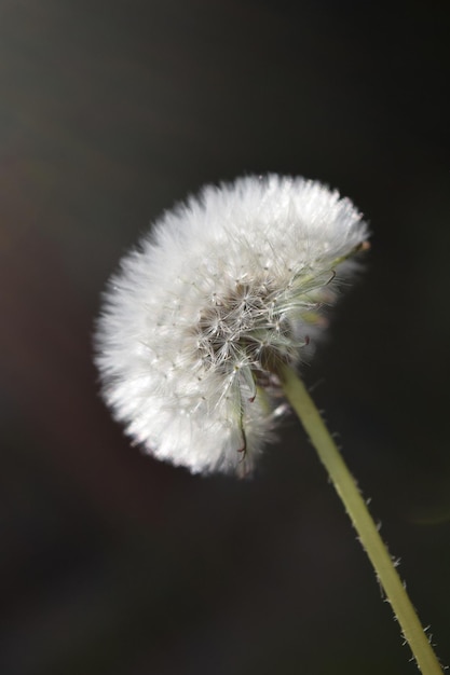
Please report the distance between the lens and the green stem located at x=360, y=522. Round it. Answer in a sentence.
Answer: Along the camera's viewing axis, the green stem located at x=360, y=522 is 0.13 metres out.
